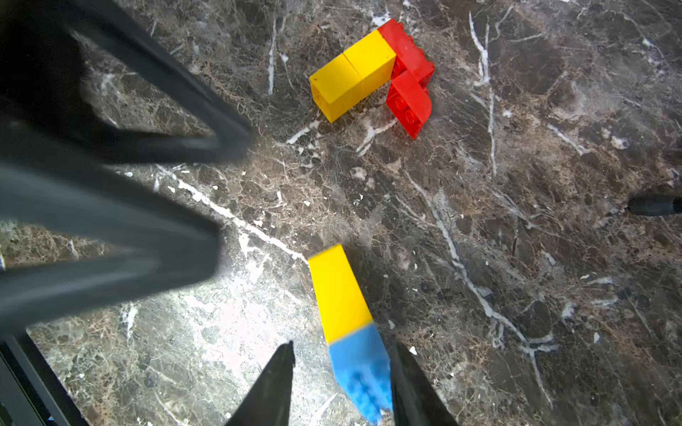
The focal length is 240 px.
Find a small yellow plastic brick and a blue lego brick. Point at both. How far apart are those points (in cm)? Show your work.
Small yellow plastic brick: at (344, 311), depth ≈ 15.6 cm
Blue lego brick: at (361, 361), depth ≈ 13.1 cm
Difference across the image ≈ 1.8 cm
Depth difference = 15.6 - 13.1 = 2.5 cm
Straight-line distance = √(difference across the image² + depth difference²) = √(1.8² + 2.5²) = 3.1 cm
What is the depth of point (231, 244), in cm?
23.4
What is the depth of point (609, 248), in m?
0.224
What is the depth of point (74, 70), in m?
0.081
